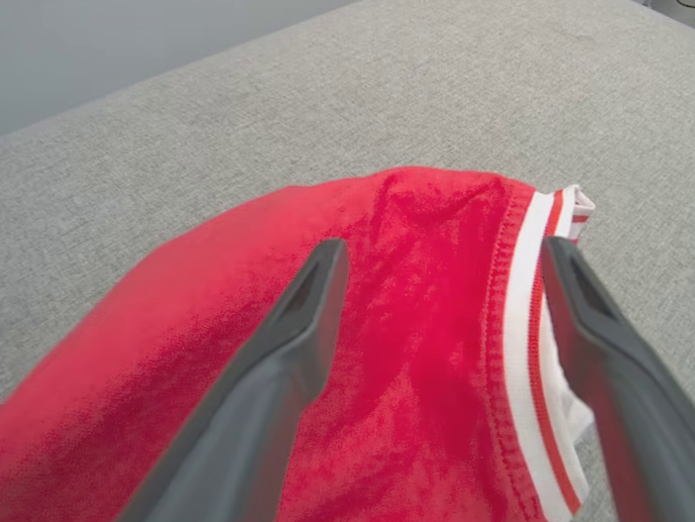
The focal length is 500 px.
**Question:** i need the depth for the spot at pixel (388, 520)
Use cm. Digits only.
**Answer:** 13.4

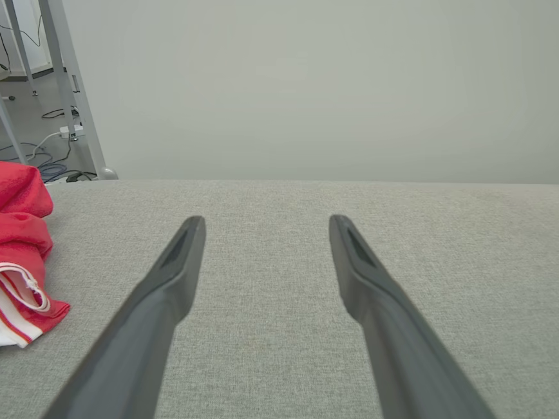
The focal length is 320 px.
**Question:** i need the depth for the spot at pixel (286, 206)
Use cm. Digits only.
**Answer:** 39.5

